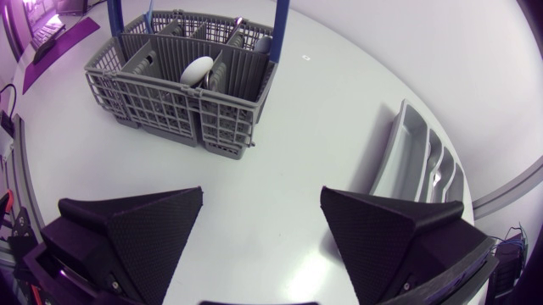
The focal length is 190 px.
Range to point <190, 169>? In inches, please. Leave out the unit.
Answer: 9.3
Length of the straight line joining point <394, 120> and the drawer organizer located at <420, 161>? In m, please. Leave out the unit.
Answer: 0.121
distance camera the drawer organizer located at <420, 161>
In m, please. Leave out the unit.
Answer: 0.275
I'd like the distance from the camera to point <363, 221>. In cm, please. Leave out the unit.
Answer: 6.0
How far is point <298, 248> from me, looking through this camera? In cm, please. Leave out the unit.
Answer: 21.2
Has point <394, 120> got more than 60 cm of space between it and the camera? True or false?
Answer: false
